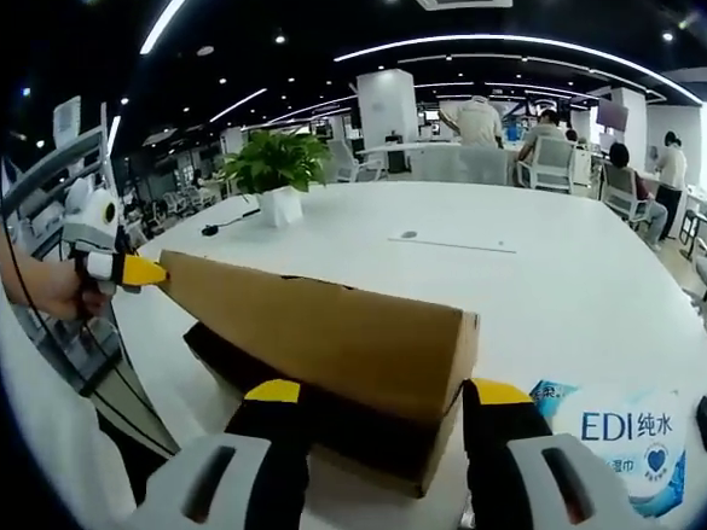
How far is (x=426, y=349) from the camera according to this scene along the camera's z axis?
7.0 cm

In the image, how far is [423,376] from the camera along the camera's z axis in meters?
0.068

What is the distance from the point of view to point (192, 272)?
0.159 metres

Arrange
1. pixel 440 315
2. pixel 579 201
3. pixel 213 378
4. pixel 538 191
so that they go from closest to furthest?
pixel 440 315
pixel 213 378
pixel 579 201
pixel 538 191

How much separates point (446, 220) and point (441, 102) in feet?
19.206

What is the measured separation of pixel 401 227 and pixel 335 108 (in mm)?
5990

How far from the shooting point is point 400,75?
403.1cm

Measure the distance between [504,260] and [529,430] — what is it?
0.446 meters

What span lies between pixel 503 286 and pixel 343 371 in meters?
0.376

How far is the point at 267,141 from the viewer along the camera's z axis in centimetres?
67.9

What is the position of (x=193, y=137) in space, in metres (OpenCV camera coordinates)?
(-4.139, -3.212, 4.931)

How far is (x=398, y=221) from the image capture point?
0.680m

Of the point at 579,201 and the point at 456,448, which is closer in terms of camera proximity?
the point at 456,448

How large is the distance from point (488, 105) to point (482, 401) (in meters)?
2.638

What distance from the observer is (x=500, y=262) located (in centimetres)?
42.4

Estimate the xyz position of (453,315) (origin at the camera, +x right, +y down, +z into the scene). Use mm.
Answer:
(29, 15, 69)

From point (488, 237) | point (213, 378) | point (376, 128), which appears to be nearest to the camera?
point (213, 378)

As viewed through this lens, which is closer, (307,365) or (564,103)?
(307,365)

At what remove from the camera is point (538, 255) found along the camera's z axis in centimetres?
41.8

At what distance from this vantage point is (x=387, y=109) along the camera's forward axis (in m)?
4.444

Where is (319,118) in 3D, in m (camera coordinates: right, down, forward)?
(-0.907, -3.590, 5.504)

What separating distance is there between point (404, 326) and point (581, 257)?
55.2cm

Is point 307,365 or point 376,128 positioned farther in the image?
point 376,128
